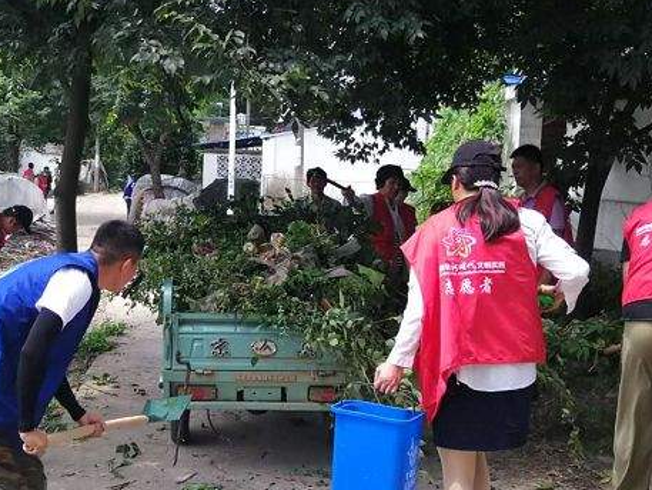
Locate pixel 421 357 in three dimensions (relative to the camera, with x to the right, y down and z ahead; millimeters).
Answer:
(380, 453, 3819)

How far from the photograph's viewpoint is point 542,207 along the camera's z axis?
6454mm

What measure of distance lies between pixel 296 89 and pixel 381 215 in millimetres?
2773

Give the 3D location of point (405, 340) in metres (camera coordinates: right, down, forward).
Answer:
(0.32, 0.38, 3.79)

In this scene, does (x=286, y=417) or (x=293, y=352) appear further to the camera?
(x=286, y=417)

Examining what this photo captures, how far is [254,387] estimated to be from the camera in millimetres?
5454

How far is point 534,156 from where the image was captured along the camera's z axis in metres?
6.55

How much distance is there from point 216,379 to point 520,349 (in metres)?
2.23

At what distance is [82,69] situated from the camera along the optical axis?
742 centimetres

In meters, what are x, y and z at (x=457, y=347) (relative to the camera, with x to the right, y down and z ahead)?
(0.50, 0.40, 3.68)

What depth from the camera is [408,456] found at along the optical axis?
379cm

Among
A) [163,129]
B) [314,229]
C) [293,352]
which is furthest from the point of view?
[163,129]

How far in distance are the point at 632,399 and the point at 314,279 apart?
73.3 inches

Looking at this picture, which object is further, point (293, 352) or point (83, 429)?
point (293, 352)

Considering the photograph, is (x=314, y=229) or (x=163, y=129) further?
(x=163, y=129)

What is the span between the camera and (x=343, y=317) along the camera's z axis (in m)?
5.30

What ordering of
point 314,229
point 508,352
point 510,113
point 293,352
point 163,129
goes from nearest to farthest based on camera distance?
point 508,352 < point 293,352 < point 314,229 < point 163,129 < point 510,113

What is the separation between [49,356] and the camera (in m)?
3.38

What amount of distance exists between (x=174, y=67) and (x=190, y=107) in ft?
7.56

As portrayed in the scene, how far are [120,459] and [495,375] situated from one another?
118 inches

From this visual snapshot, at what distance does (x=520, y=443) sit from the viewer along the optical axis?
3918mm

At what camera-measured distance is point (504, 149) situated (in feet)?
55.1

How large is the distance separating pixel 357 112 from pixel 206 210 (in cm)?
172
